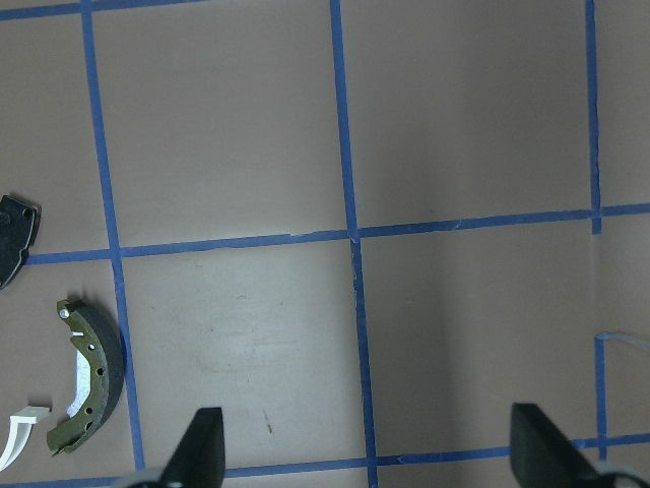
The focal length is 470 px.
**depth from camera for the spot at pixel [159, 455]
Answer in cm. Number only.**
48.9

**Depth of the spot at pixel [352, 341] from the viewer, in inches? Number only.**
18.8

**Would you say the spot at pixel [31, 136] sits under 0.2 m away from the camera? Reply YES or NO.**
NO.

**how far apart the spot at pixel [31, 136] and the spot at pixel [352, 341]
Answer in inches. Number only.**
14.8

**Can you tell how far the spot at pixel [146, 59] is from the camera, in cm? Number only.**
45.4

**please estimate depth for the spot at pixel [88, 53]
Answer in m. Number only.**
0.453

